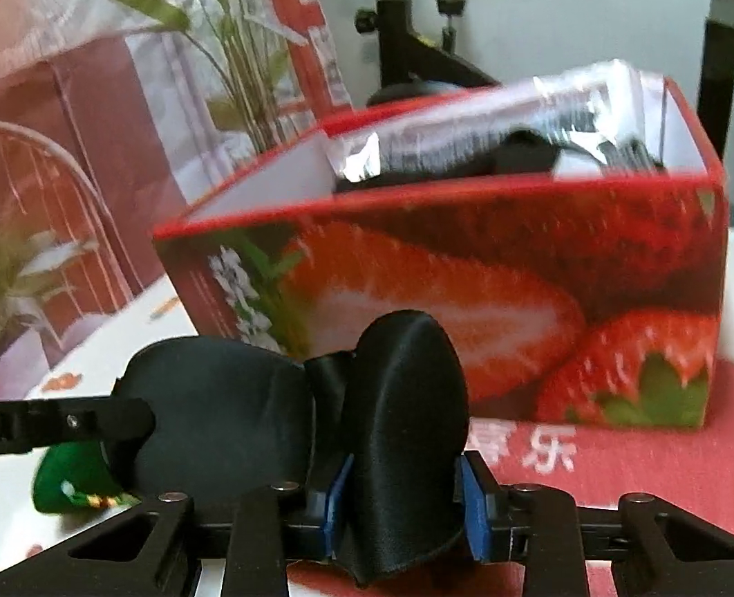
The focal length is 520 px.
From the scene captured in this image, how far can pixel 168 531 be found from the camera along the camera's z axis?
81 mm

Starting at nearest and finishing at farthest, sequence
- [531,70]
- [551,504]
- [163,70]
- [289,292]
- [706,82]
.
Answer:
[551,504] → [289,292] → [163,70] → [706,82] → [531,70]

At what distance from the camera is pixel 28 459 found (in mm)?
363

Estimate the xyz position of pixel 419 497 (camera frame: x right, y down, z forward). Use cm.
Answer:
(1.4, 5.5, 13.5)

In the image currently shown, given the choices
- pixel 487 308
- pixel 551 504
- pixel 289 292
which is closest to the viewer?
pixel 551 504

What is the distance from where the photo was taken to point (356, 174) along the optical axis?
0.42 metres

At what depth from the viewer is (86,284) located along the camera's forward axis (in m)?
0.53

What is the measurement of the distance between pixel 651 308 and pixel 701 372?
0.04m

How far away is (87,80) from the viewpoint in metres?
0.50

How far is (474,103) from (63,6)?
1.574 feet

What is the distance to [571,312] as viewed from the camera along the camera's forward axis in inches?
7.87

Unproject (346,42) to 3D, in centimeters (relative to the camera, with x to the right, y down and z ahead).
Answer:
(-5.5, -58.0, 106.9)

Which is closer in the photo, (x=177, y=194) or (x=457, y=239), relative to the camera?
(x=457, y=239)

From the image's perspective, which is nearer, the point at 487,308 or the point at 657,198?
the point at 657,198

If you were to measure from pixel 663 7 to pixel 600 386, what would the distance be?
0.98m

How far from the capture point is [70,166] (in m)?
0.50

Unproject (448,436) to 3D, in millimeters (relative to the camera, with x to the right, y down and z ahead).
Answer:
(24, 41, 148)

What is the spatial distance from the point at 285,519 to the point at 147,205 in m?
0.58

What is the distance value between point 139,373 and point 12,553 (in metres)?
0.21

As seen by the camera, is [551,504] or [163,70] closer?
[551,504]

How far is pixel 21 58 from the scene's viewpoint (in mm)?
423

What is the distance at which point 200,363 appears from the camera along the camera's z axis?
0.22 metres

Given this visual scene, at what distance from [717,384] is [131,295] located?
1.950 ft
